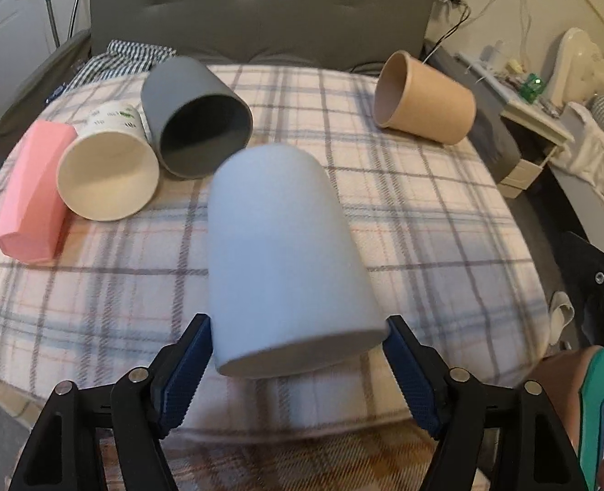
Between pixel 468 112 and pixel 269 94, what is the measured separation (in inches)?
8.40

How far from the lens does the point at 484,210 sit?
0.23 m

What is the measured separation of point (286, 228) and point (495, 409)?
91 millimetres

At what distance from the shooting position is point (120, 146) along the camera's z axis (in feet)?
0.46

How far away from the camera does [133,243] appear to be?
0.533ft

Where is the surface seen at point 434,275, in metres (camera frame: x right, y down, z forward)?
(0.094, 0.021, 0.183)

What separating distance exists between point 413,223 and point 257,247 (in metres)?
0.15

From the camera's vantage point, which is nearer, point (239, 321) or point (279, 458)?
point (239, 321)

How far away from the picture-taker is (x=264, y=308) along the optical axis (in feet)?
0.27

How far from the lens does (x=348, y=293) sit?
85 mm

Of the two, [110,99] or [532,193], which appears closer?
[110,99]

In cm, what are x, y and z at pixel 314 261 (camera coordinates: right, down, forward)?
(0.4, 0.5, 8.9)

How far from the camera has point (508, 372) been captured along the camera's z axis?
0.15 m

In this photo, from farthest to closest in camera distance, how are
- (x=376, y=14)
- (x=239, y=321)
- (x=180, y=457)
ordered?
(x=376, y=14) → (x=180, y=457) → (x=239, y=321)

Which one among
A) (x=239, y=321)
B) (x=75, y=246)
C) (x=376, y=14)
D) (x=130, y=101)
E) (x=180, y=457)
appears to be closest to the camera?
(x=239, y=321)

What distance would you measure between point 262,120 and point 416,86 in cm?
14.8

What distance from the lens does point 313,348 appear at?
84 mm

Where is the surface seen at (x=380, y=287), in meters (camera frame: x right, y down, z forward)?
(0.050, 0.027, 0.173)

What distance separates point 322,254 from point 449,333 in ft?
0.42

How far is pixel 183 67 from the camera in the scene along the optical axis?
173mm

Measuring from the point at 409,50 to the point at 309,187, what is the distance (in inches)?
37.09

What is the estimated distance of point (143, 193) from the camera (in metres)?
0.17

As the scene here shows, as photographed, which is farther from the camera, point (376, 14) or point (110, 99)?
point (376, 14)
